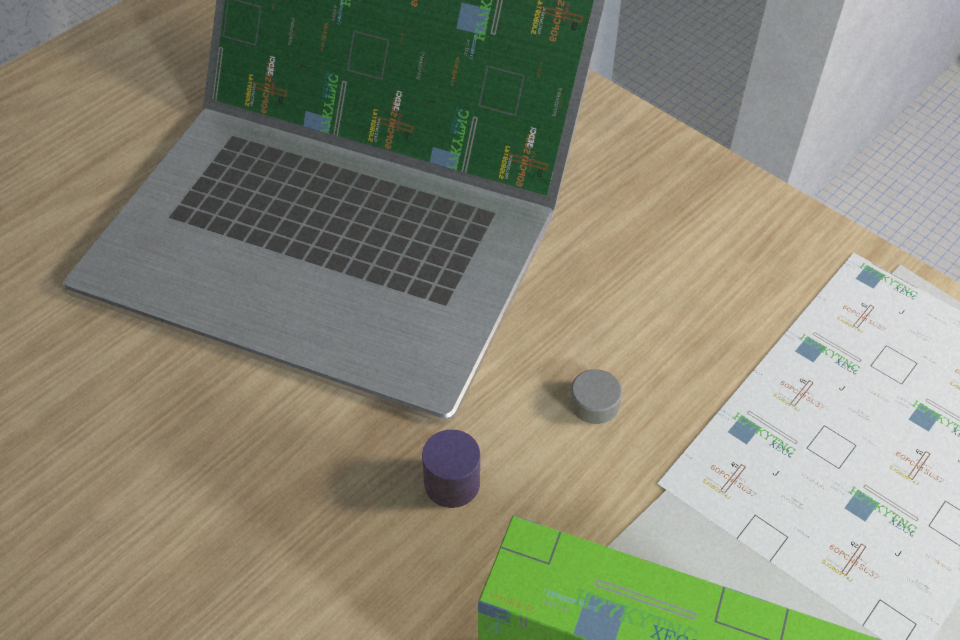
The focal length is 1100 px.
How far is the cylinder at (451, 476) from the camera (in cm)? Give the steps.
True size ~ 5.7 cm
Endpoints: (451, 429), (451, 507)
Apparent size = 507 - 429 = 78 px
Distance from the camera = focal length * true size / apparent size = 1100 * 5.7 / 78 = 80.4 cm
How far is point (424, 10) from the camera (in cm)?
95.7
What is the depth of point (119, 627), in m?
0.75
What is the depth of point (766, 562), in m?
0.78
